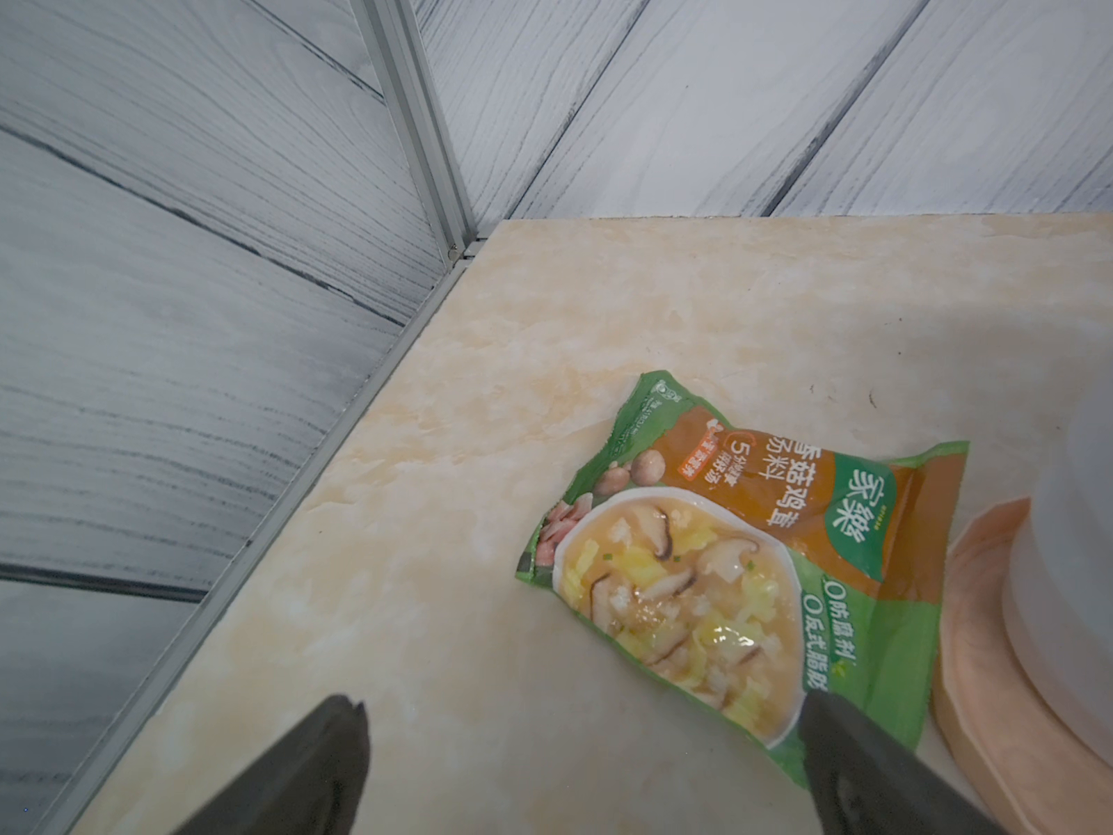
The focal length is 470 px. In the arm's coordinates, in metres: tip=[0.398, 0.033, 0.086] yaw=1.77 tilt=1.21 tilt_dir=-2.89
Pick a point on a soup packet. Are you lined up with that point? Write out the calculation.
Soup packet: pixel (749, 554)
Spot straight below the gripper: (598, 780)
Offset right in the picture: about 0.062 m
Offset up in the picture: about 0.063 m
Picture right, in the arm's axes = (cos(yaw), sin(yaw)) = (cos(1.77), sin(1.77)) = (-0.198, 0.980)
Picture up, in the arm's axes = (-sin(yaw), cos(yaw)) = (-0.980, -0.198)
Move = offset right * picture right + offset up * picture up = 0.062 * (-0.198, 0.980) + 0.063 * (-0.980, -0.198) = (-0.074, 0.048) m
New position = tip + move = (0.398, 0.033) + (-0.074, 0.048) = (0.324, 0.081) m
Length of the move = sqrt((-0.074)^2 + 0.048^2) = 0.088 m
Lined up (within 0.02 m)? 0.088 >= 0.02, so no
